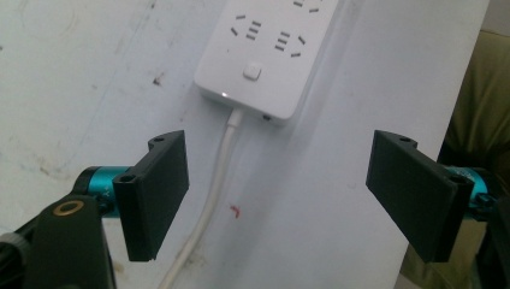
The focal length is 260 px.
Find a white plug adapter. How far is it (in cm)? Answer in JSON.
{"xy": [255, 69], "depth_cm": 20.7}
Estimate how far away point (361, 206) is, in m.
0.22
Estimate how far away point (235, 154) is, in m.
0.23
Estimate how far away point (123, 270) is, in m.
0.22
